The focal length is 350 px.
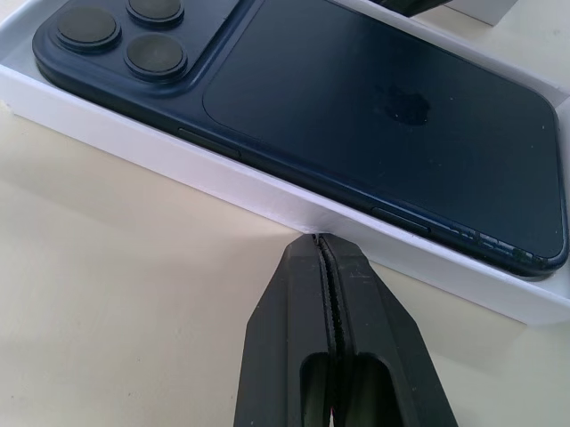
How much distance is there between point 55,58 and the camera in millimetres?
87

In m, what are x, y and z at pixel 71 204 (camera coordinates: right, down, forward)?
(-0.060, -0.003, 0.098)

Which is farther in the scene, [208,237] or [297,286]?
[208,237]

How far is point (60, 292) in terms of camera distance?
0.290ft

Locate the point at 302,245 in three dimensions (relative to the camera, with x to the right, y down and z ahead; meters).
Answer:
(0.004, 0.007, 0.082)

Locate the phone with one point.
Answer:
(355, 115)

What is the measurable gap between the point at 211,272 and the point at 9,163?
6.6 centimetres

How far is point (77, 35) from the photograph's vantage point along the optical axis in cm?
8.8

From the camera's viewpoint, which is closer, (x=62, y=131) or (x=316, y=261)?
(x=316, y=261)

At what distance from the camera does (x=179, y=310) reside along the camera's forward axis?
9.1 centimetres

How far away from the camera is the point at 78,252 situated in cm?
9.3

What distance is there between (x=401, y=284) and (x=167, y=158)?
0.246ft

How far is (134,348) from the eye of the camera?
0.086 meters

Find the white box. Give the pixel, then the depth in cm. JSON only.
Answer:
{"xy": [223, 182], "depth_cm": 9.5}

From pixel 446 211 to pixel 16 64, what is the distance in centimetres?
12.1

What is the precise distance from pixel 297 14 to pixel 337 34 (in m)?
0.015

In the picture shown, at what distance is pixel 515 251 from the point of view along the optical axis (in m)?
0.091

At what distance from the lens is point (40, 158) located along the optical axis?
10.0 cm
